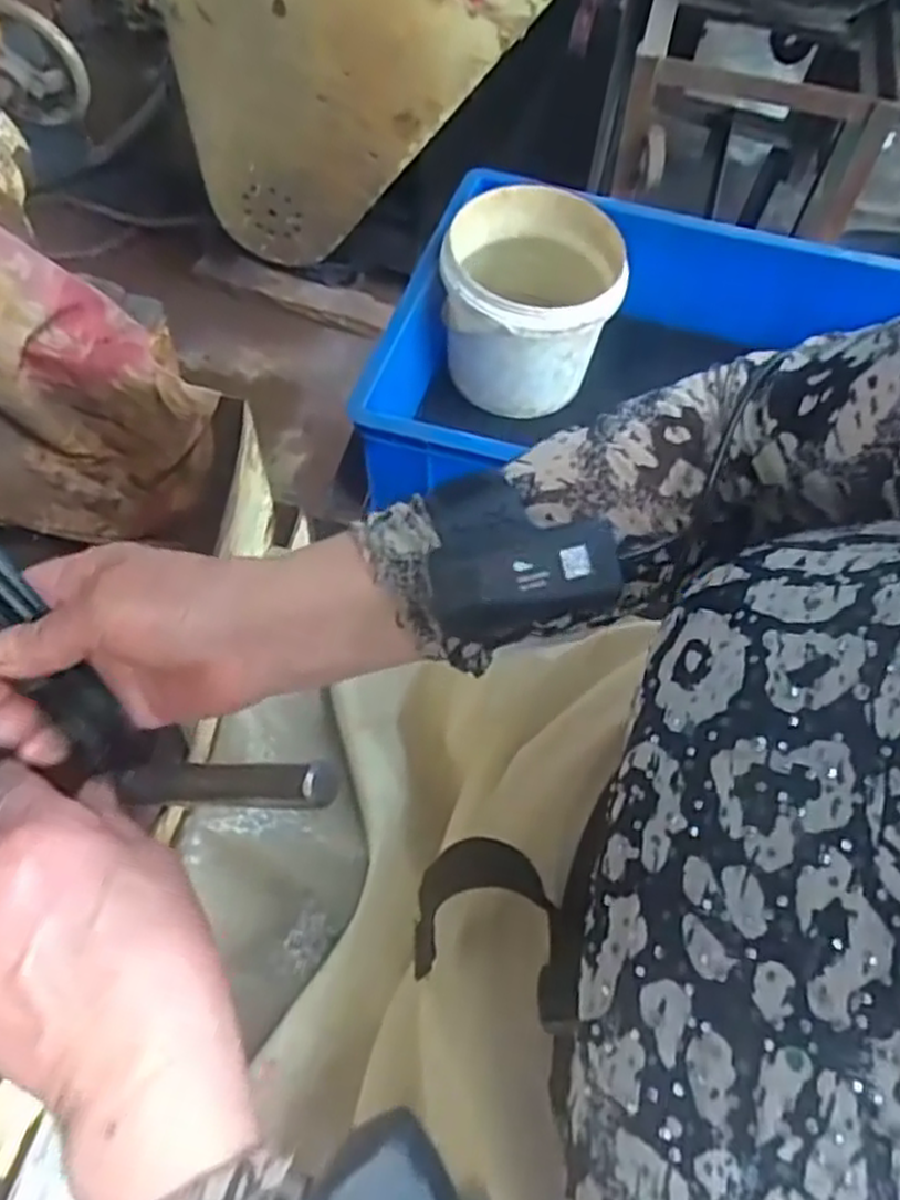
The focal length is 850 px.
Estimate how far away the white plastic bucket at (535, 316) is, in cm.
78.4
